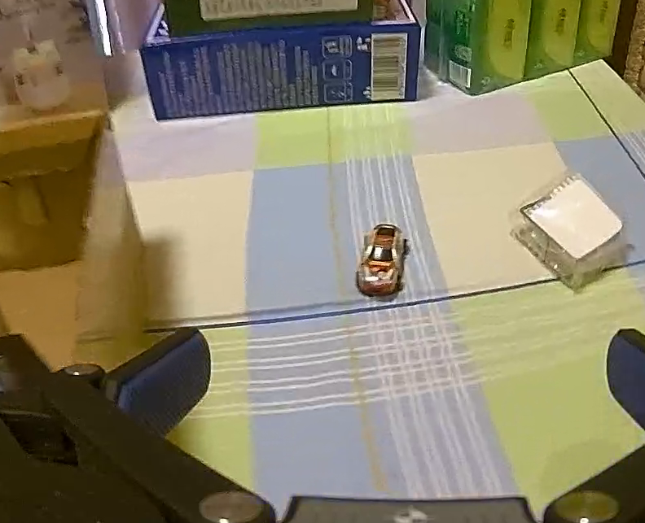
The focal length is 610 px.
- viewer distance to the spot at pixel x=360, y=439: 14.0 in
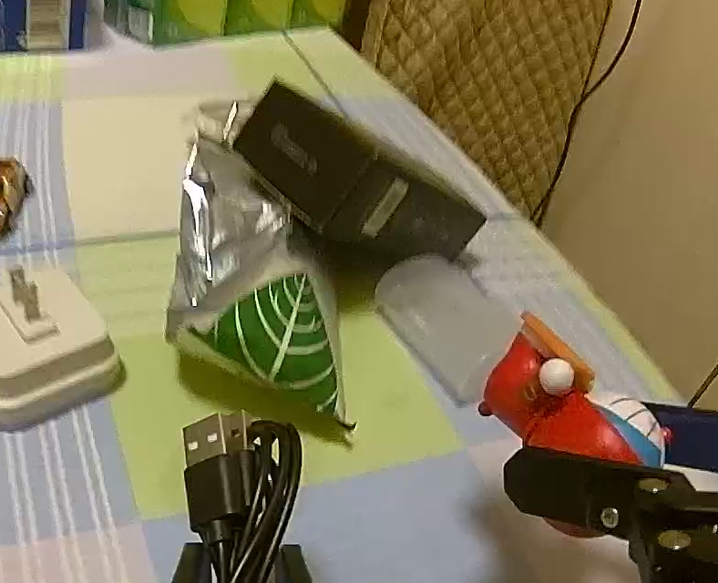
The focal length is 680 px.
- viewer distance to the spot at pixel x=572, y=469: 6.5 in
